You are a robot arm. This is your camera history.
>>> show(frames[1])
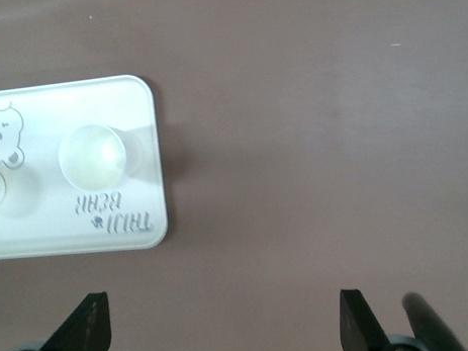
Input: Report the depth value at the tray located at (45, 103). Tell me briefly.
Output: Roughly 520 mm.
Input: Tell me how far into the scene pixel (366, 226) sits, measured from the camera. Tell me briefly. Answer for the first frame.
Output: 480 mm from the camera.
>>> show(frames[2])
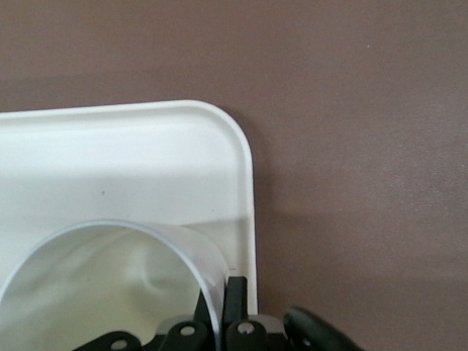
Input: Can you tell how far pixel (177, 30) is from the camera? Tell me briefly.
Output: 211 mm, roughly.
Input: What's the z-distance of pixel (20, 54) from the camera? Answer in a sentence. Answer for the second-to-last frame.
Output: It's about 520 mm away.
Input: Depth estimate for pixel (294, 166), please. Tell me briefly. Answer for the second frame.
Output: Roughly 199 mm.
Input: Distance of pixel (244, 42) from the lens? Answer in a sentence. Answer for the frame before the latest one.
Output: The camera is 477 mm from pixel (244, 42).
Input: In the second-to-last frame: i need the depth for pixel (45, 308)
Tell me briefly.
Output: About 554 mm.
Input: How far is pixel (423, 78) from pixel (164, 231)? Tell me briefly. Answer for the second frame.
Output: 145 mm or so.
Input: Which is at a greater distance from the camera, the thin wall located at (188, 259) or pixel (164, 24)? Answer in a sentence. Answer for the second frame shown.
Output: It would be pixel (164, 24).
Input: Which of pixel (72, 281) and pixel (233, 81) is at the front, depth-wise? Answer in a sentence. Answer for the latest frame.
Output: That would be pixel (72, 281).
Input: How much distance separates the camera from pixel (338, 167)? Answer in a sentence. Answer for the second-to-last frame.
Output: It's roughly 477 mm from the lens.
